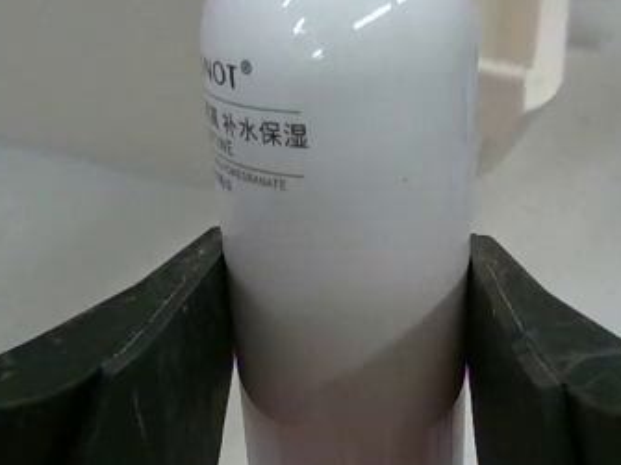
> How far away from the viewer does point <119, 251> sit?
16.5 inches
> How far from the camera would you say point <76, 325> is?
3.9 inches
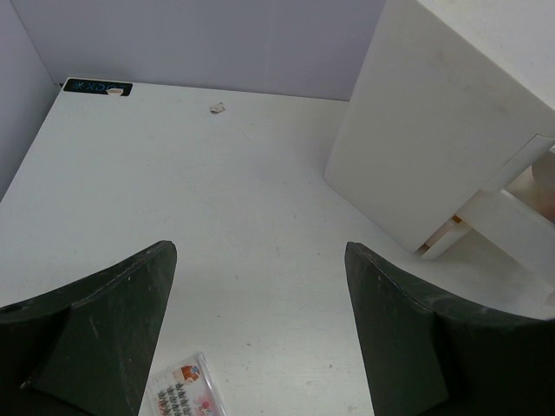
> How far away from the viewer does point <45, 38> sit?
21.3 inches
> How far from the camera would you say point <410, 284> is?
3.7 inches
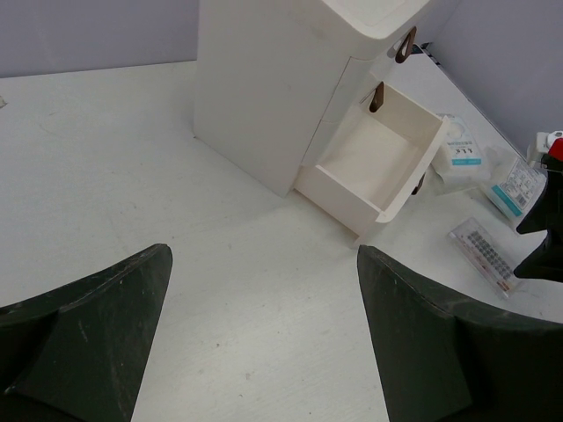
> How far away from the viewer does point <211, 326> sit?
14.9 inches
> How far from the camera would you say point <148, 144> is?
19.0 inches
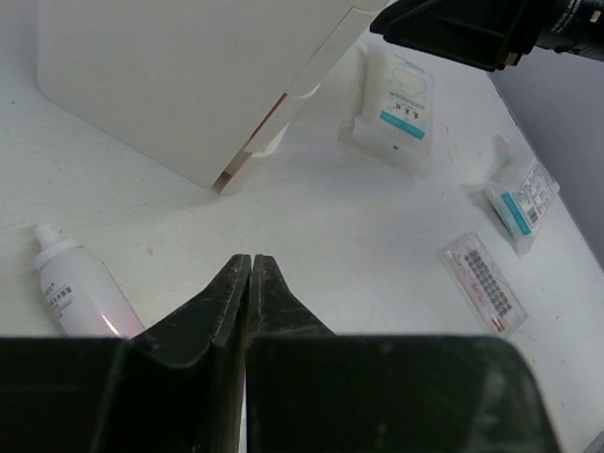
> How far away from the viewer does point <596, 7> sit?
12.6 inches
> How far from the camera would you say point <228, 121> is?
12.9 inches
